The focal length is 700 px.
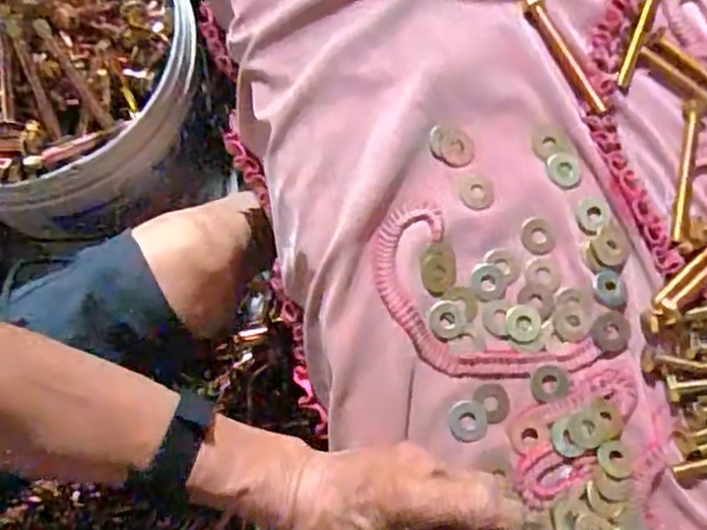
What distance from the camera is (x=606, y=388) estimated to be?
0.460 metres

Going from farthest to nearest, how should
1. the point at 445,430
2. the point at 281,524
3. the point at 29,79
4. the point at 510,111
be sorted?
the point at 29,79, the point at 510,111, the point at 445,430, the point at 281,524

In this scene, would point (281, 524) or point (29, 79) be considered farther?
point (29, 79)

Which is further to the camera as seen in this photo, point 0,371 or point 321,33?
point 321,33

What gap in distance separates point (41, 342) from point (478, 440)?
0.270m

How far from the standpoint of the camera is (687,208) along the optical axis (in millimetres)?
488

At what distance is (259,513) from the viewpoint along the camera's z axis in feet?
1.333

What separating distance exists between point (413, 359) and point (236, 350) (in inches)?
17.62

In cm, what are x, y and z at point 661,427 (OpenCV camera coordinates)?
(19.9, 10.5, 45.3)

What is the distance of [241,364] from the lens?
0.860m

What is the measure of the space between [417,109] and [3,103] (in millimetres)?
359

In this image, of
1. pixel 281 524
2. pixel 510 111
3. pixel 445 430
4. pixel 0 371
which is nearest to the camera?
pixel 0 371

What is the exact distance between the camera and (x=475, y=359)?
1.524ft

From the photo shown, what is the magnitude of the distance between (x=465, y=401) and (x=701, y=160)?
24.7 centimetres

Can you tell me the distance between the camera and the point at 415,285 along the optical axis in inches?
18.65

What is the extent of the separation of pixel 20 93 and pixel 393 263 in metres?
0.376

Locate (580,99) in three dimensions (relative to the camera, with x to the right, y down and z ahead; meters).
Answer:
(0.164, -0.120, 0.506)

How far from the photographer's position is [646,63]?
0.522 meters

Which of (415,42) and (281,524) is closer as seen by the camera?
(281,524)

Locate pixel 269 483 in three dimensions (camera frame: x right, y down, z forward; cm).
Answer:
(-4.9, 12.6, 40.4)

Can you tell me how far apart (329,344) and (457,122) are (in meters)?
0.182

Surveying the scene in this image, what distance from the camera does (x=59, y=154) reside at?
1.977ft

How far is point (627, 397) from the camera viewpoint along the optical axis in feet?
1.501
